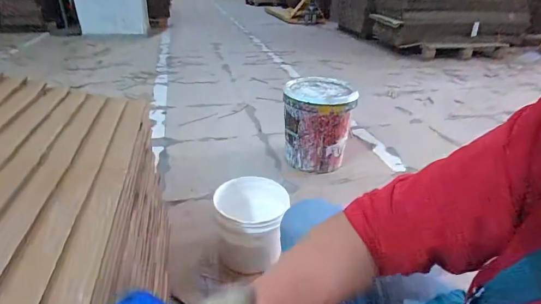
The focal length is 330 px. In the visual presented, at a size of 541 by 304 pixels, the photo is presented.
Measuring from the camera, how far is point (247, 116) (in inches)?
71.67

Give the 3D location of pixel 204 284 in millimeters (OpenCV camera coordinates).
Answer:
(-175, 352, 866)

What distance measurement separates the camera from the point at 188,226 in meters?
1.011

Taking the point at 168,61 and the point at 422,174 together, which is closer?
the point at 422,174

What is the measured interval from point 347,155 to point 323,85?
0.326 m

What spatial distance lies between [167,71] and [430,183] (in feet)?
7.648

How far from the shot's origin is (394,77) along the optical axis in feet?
8.521

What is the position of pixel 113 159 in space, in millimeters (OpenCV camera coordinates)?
(-244, 12, 505)

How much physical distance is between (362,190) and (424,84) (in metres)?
1.520

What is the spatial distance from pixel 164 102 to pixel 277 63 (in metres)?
1.265

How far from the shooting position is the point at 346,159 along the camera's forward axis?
1.410 m

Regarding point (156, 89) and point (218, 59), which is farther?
point (218, 59)

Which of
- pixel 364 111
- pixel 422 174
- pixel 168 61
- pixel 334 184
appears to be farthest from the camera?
pixel 168 61

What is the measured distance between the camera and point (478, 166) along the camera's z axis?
0.269 m

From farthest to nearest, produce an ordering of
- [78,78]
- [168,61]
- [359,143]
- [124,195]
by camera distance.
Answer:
[168,61] → [78,78] → [359,143] → [124,195]

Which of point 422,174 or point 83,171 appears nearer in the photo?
point 422,174

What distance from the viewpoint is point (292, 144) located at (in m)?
1.348

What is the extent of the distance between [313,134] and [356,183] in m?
0.262

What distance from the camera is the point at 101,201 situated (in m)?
0.433

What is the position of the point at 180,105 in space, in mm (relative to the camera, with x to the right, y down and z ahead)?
(-528, -269, 1904)

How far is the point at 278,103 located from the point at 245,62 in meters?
0.874

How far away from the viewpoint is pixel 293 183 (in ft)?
4.203

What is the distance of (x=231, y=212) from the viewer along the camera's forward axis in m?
0.831
